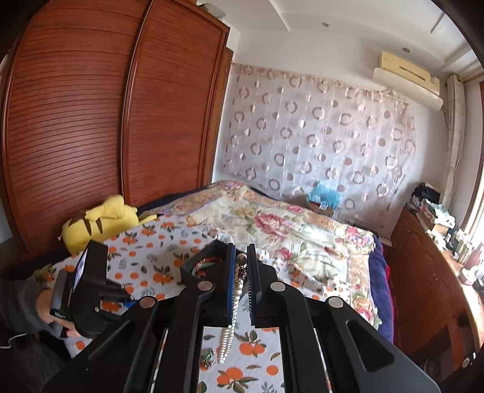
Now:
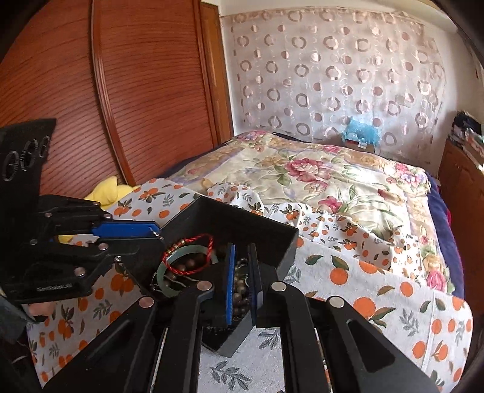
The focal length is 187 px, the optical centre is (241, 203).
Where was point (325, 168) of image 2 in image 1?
[285, 225]
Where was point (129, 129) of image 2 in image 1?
[137, 156]
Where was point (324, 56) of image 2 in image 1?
[309, 123]
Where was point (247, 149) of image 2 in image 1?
[225, 197]
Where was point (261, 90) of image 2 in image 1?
[246, 142]
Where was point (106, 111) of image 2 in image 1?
[124, 134]
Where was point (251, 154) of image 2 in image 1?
[227, 202]
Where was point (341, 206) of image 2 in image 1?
[292, 256]
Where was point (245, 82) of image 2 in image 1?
[235, 132]
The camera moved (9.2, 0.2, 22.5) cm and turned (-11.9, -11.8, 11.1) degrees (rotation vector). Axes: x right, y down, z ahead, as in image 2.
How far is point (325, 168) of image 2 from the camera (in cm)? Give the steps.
Same point in image 1: (285, 225)
Lens distortion: too large to triangulate
Estimated depth: about 93.8 cm
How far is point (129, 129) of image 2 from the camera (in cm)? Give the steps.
Same point in image 1: (137, 156)
Lens distortion: too large to triangulate
Estimated depth: about 74.4 cm
